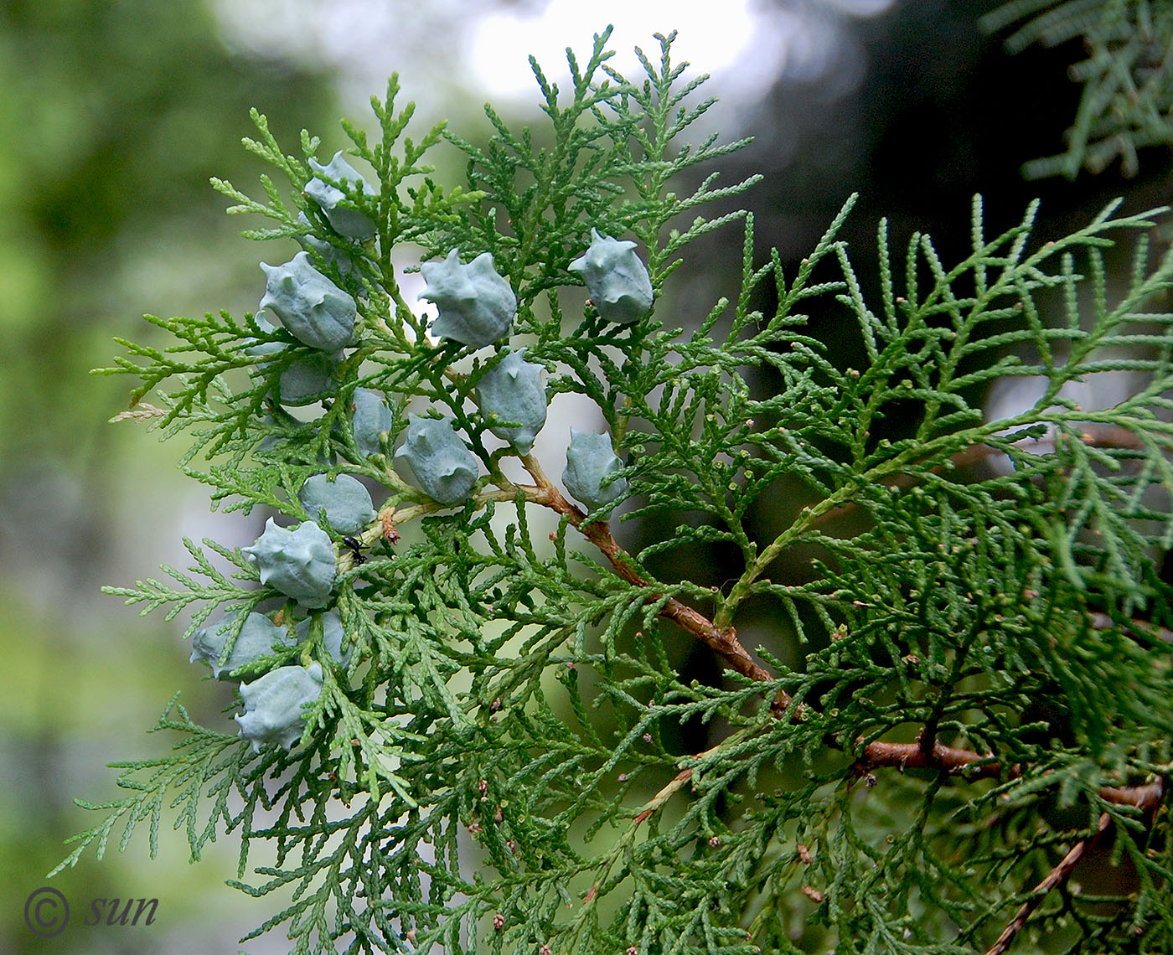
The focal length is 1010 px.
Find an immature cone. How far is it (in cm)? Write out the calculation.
Pixel: (244, 645)
Edges: (191, 653), (285, 632)
Size in the image = sqrt((285 - 191)**2 + (653 - 632)**2) = 96 px
Physical size ~ 1.5 cm
Distance from the camera = focal length * physical size / size in the image = 1010 * 1.5 / 96 = 15.8 cm
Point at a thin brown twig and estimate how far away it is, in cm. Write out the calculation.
Pixel: (635, 580)
Edges: (522, 462), (788, 704)
Size in the image = sqrt((788 - 522)**2 + (704 - 462)**2) = 360 px
Physical size ~ 6.5 cm
Distance from the camera = focal length * physical size / size in the image = 1010 * 6.5 / 360 = 18.2 cm
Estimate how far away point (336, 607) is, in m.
0.163
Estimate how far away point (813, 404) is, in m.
0.166
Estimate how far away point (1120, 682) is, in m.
0.128
